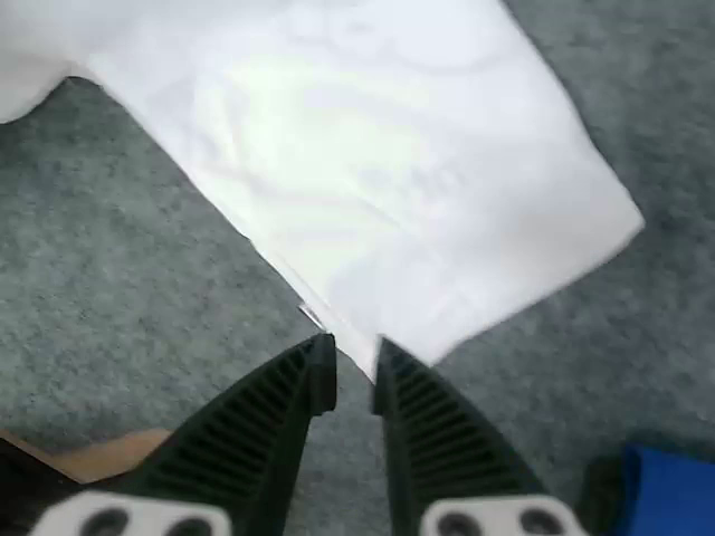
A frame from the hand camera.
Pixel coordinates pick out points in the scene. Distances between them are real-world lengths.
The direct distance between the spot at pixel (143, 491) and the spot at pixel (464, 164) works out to 17.9 cm.
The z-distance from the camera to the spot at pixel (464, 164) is 22.0 cm.
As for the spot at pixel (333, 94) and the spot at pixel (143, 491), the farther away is the spot at pixel (333, 94).
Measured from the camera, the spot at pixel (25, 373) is 24.4 cm away.
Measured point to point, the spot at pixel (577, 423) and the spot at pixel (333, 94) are 20.6 cm apart.
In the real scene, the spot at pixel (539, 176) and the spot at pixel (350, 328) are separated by 11.1 cm, point to point.
